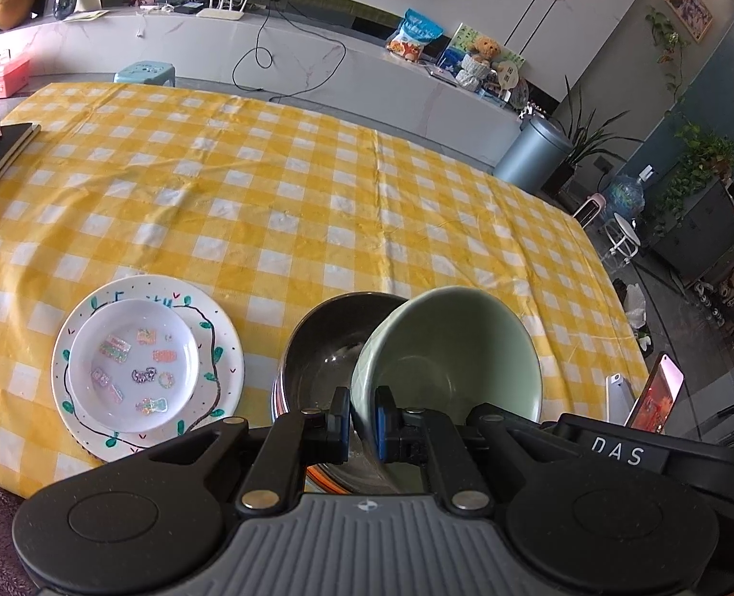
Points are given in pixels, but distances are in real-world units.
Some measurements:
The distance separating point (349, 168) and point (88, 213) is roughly 33 cm.
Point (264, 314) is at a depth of 29 cm.
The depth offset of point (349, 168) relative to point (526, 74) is -104 cm.
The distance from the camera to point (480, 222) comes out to 51 cm.
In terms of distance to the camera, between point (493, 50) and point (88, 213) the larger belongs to point (493, 50).
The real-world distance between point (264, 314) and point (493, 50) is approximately 175 cm.
